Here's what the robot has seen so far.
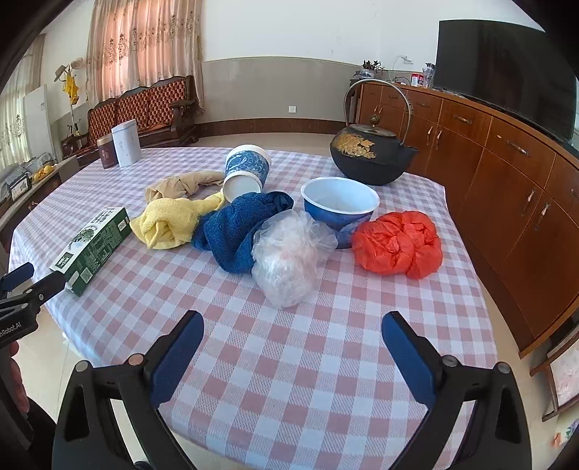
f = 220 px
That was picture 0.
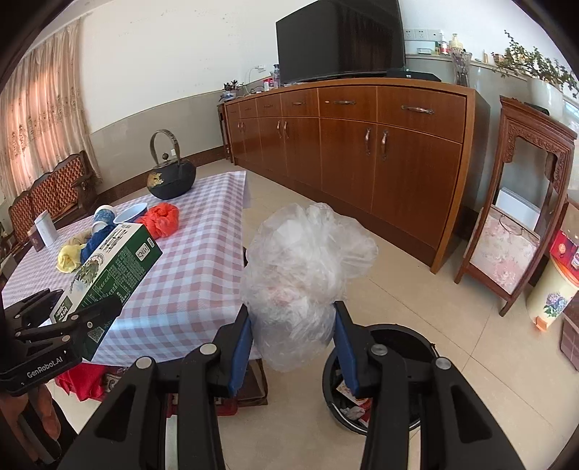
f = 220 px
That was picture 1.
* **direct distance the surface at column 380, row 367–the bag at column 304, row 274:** 53 millimeters
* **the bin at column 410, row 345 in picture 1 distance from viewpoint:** 402 millimeters
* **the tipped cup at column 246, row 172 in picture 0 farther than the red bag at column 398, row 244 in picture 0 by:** 79 millimeters
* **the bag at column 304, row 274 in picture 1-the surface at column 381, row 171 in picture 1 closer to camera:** the bag at column 304, row 274 in picture 1
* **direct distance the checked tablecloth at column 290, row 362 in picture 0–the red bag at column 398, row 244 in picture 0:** 138 millimeters
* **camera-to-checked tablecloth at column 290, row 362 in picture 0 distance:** 146 millimeters
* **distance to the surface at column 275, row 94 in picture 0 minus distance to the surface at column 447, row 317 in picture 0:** 1930 millimeters
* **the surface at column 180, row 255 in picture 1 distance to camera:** 314 millimeters
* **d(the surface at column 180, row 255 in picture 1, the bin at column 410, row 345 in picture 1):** 481 millimeters
